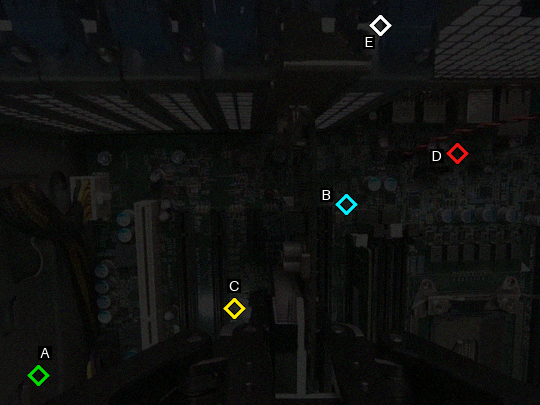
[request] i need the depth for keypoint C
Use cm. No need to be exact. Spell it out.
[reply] twenty centimetres
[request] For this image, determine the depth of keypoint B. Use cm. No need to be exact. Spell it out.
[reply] twenty centimetres
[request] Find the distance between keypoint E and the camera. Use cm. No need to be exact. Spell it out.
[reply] eight centimetres
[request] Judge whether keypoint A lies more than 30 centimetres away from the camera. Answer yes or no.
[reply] no
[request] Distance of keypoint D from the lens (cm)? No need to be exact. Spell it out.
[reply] twenty centimetres
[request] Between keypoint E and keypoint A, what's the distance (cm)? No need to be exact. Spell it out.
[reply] twenty centimetres
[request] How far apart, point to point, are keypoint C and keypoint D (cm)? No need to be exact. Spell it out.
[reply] seventeen centimetres
